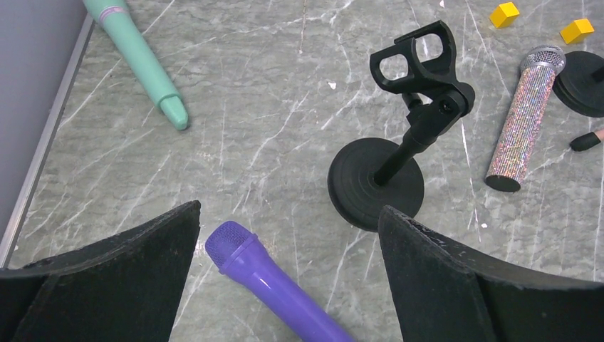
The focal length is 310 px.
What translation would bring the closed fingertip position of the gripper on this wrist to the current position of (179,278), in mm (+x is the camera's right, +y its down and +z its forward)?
(-44, 26, -24)

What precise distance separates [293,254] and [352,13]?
36.5cm

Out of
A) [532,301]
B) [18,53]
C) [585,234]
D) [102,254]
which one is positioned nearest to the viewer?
[532,301]

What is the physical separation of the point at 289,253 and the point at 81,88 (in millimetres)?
324

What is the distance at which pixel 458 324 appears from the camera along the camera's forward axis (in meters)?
0.074

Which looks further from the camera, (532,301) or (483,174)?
(483,174)

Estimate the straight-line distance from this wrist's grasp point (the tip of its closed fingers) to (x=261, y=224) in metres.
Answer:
0.201

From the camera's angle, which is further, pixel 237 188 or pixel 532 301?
pixel 237 188

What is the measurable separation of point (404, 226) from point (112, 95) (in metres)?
0.395

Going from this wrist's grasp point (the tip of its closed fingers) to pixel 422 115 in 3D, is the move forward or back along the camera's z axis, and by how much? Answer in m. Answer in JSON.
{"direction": "forward", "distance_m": 0.076}

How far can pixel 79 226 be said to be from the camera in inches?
12.66

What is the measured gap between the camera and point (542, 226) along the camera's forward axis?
378mm

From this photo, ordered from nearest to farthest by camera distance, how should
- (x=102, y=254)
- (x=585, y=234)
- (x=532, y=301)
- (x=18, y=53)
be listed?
(x=532, y=301) → (x=102, y=254) → (x=18, y=53) → (x=585, y=234)

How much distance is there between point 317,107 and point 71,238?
0.314m

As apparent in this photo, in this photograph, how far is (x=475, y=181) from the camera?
389mm

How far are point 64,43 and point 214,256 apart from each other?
367 mm

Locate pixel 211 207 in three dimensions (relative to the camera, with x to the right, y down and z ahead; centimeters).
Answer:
(-10.0, 3.9, 34.3)

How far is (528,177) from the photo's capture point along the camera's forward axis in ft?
1.311

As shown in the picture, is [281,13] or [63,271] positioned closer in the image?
[63,271]

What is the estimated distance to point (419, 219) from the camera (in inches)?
14.33

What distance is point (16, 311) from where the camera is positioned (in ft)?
0.179

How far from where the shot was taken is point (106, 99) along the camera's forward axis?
37.4 cm

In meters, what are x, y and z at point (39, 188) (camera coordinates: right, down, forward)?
(-0.284, 0.017, 0.330)

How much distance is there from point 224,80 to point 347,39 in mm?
190

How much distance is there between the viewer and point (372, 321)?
0.320 metres

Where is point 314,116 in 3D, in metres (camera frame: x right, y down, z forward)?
(0.017, -0.073, 0.396)

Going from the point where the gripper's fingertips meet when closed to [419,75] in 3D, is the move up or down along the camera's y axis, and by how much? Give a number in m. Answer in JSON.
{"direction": "up", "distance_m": 0.079}
